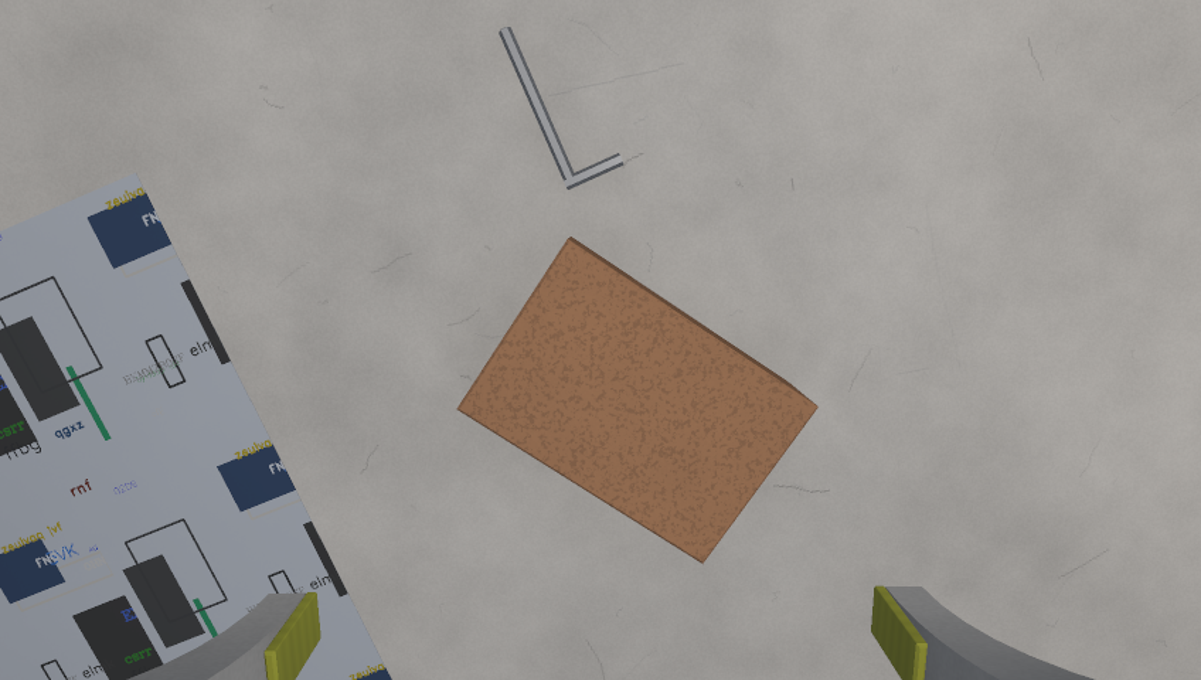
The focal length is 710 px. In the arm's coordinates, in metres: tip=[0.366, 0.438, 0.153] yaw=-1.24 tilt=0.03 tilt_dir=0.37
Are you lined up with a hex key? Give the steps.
Hex key: at (547, 122)
Where the gripper would land: (595, 465)
Offset right in the picture ≈ -0.015 m
Offset up in the picture ≈ 0.096 m
Picture right, in the arm's axes = (cos(yaw), sin(yaw)) = (cos(-1.24), sin(-1.24)) = (0.325, -0.946)
Picture up, in the arm's axes = (-sin(yaw), cos(yaw)) = (0.946, 0.325)
Move = offset right × picture right + offset up × picture up = -0.015 × (0.325, -0.946) + 0.096 × (0.946, 0.325) = (0.086, 0.045) m
Goal = tip + move = (0.366, 0.438) + (0.086, 0.045) = (0.452, 0.483) m
Distance to move = √(0.086² + 0.045²) = 0.097 m
Lined up (within 0.02 m)? 0.097 ≥ 0.02, so no
